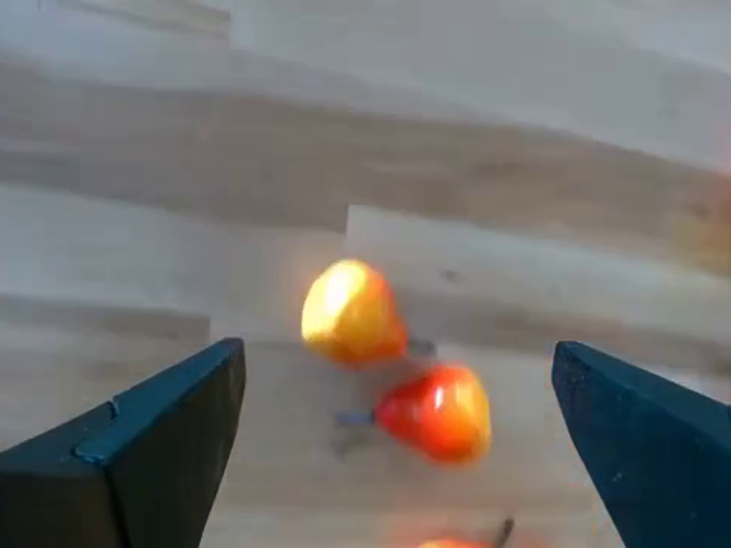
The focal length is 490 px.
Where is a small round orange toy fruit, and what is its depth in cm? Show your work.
Location: (434, 411)
Edge pixels: (404, 384), (489, 441)
Size in pixels = sqrt((489 - 404)**2 + (441 - 384)**2) = 102 px
Physical size ~ 3.1 cm
Depth = focal length * physical size / size in pixels = 490 * 3.1 / 102 = 14.9 cm
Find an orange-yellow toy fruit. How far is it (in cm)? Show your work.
Location: (354, 328)
Edge pixels: (333, 264), (363, 366)
Size in pixels = sqrt((363 - 333)**2 + (366 - 264)**2) = 106 px
Physical size ~ 3.2 cm
Depth = focal length * physical size / size in pixels = 490 * 3.2 / 106 = 14.8 cm
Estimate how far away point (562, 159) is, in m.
0.19
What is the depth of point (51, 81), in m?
0.14
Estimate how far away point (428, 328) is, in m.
0.17
